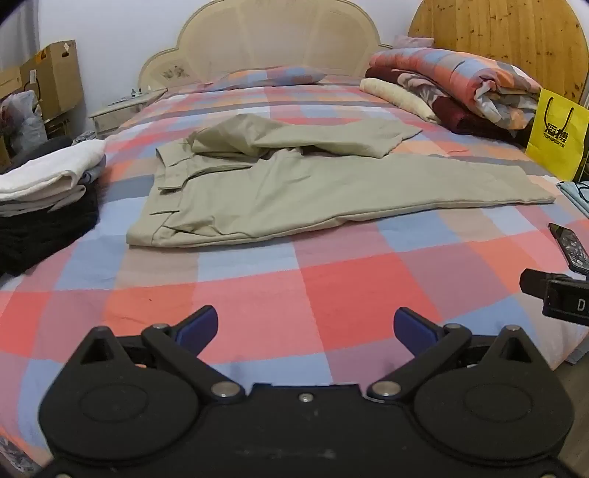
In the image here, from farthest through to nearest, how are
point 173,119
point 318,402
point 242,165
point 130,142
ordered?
point 173,119, point 130,142, point 242,165, point 318,402

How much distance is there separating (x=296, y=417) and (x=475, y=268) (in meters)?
0.27

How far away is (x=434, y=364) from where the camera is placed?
0.07 metres

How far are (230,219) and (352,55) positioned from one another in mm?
1767

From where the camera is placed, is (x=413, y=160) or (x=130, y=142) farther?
(x=130, y=142)

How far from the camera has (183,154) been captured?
1.491 ft

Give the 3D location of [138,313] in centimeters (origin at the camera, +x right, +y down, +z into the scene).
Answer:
(-14.6, 6.7, 20.4)

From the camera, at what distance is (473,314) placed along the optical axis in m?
0.20

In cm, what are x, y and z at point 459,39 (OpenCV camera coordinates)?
(85.6, -108.2, 98.4)

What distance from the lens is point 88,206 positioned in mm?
315

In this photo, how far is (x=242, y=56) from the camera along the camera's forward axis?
4.617ft

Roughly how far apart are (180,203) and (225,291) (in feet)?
0.53

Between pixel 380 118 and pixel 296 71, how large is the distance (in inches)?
30.76

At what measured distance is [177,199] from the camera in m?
0.34

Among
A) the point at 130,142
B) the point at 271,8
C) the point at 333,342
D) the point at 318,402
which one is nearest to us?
the point at 318,402

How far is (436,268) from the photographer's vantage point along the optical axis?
0.25m

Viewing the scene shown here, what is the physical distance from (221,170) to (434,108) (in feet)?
2.47

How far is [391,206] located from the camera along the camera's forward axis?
1.047 ft

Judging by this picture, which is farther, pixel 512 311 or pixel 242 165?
pixel 242 165

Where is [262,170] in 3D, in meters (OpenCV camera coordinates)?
(-0.058, -0.100, 0.393)

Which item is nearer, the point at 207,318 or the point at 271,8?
the point at 207,318

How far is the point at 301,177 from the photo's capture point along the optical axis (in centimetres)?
38.8

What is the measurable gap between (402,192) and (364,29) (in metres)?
1.72
